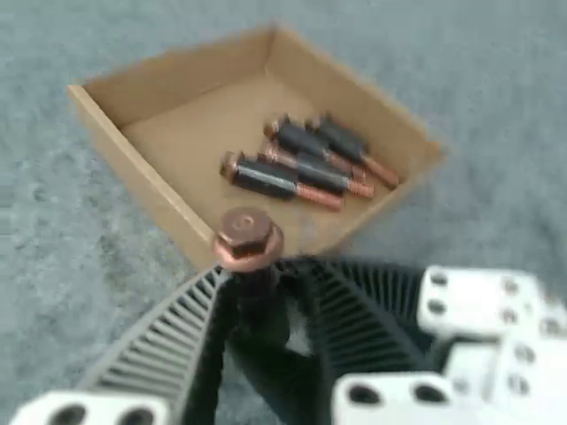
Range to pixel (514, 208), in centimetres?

~26.2 cm

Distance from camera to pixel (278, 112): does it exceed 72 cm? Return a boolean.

false

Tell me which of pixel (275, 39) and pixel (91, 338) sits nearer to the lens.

pixel (91, 338)

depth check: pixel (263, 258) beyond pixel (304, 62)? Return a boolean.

false

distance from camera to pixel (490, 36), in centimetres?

~43.0 cm

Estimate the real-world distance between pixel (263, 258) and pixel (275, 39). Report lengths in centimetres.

~23.8 cm

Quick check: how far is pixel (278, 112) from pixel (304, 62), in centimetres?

~4.0 cm

